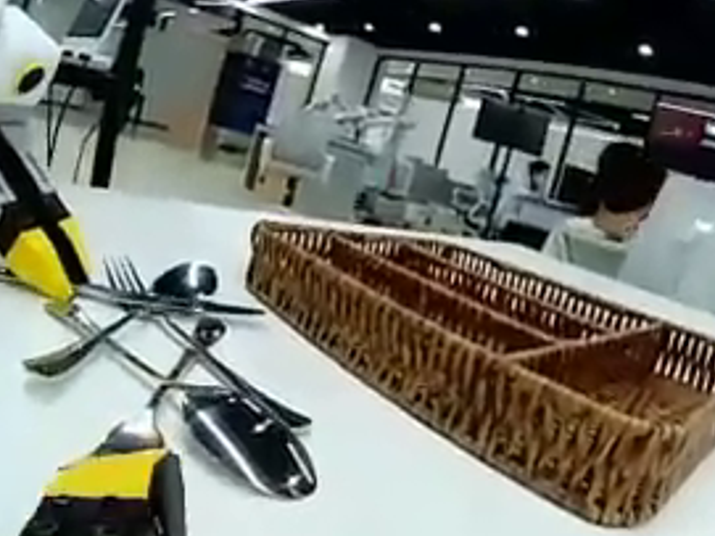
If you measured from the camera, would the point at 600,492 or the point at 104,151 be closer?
The point at 600,492.
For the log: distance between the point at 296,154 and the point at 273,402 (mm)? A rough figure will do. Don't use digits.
Four thousand seven hundred twenty-eight millimetres.
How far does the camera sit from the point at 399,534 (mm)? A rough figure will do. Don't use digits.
Two hundred nine millimetres.
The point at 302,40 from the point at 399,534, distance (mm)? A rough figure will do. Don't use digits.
Five thousand eight hundred eighty millimetres.
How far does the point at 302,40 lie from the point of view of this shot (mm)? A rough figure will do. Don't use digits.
Five thousand five hundred eleven millimetres.
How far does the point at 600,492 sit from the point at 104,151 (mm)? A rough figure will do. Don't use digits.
Eight hundred seventy-four millimetres.
